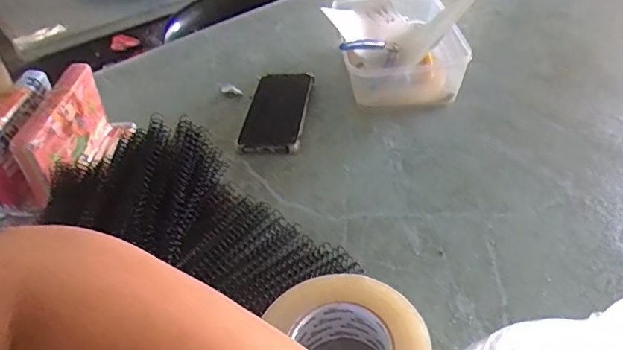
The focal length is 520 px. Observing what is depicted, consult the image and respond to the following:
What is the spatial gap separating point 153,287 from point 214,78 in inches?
26.55

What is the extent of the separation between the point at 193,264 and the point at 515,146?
392 millimetres

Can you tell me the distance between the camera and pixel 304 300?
1.370 ft

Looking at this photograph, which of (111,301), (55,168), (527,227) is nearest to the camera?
(111,301)

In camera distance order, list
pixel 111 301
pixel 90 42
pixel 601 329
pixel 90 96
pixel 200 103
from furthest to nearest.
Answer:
pixel 90 42 > pixel 200 103 > pixel 90 96 > pixel 601 329 > pixel 111 301

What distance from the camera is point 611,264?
0.479 m

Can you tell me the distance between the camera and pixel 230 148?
0.675 m

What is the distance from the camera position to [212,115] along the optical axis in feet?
2.466

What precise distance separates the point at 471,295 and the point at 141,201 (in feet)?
1.011

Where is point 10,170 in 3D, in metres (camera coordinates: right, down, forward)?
(-0.344, -0.005, 0.597)

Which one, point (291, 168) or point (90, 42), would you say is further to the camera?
point (90, 42)

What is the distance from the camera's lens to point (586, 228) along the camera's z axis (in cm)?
50.9

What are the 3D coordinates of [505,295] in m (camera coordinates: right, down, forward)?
(0.173, 0.107, 0.466)

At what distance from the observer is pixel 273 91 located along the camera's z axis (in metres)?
0.767

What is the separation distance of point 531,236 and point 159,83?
78.2 centimetres

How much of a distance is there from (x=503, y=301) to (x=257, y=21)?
0.753m

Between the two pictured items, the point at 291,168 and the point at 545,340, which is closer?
the point at 545,340

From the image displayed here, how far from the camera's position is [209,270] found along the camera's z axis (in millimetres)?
519

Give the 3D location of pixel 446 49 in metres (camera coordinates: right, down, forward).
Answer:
(0.185, -0.172, 0.715)

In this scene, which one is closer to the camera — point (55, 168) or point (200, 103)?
point (55, 168)

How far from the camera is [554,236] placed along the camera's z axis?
50.7cm

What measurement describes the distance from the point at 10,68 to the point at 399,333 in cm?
163.1

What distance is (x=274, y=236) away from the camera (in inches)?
21.26
